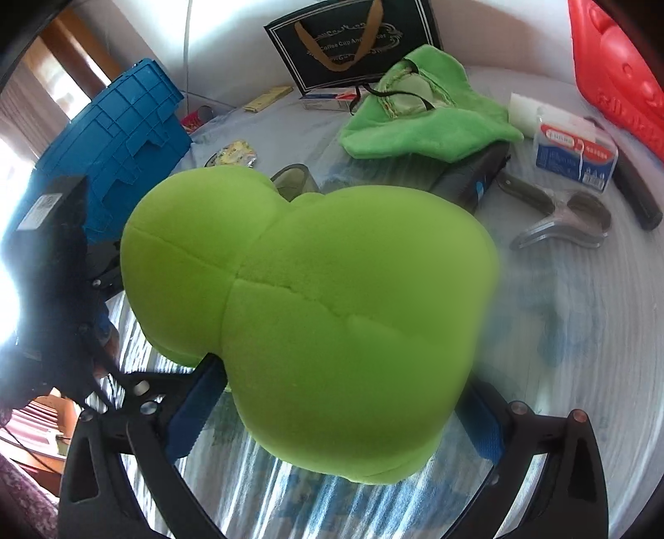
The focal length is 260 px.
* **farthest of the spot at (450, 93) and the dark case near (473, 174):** The spot at (450, 93)
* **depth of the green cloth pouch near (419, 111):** 19.2 centimeters
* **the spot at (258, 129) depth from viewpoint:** 39.2 centimeters
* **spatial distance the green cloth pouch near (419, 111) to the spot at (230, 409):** 30.9 centimeters
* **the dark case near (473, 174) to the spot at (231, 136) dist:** 47.0 centimeters
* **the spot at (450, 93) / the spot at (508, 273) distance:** 22.5 centimeters
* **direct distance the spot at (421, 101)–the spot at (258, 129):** 31.1 centimeters
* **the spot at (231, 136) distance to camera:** 43.4 centimeters
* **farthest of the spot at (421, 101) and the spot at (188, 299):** The spot at (421, 101)
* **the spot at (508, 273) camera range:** 14.2 centimeters
